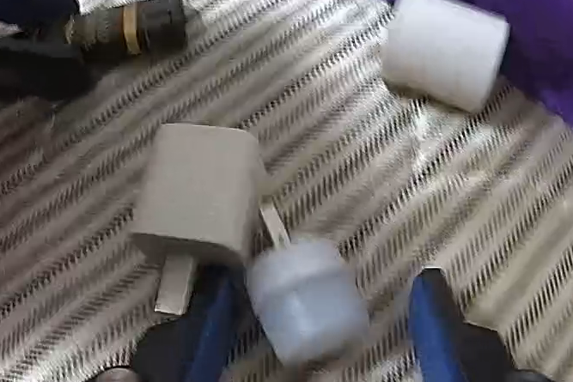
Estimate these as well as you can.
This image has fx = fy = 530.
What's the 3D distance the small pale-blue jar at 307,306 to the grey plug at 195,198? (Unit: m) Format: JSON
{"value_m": 0.033}
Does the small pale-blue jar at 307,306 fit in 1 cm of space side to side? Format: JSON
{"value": false}
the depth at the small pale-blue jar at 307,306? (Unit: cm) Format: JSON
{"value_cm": 10.7}
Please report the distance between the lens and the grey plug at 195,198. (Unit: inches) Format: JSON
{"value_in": 4.4}
